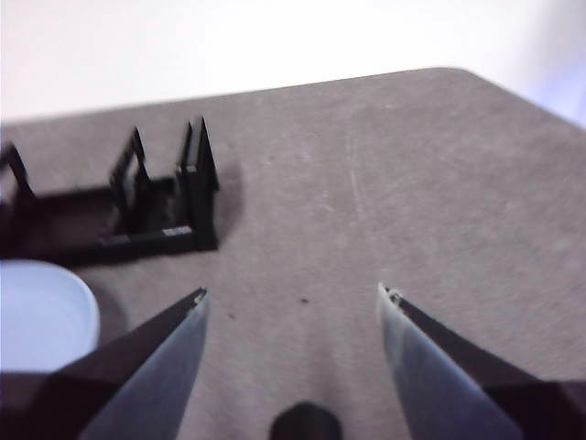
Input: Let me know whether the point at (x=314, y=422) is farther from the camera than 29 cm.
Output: No.
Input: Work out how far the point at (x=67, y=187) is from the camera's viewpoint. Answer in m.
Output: 0.482 m.
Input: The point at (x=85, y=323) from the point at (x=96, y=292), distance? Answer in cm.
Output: 3.6 cm.
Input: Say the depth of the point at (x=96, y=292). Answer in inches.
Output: 12.8 in.
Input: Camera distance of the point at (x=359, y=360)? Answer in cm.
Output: 25.2 cm.
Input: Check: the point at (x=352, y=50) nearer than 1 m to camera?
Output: Yes.
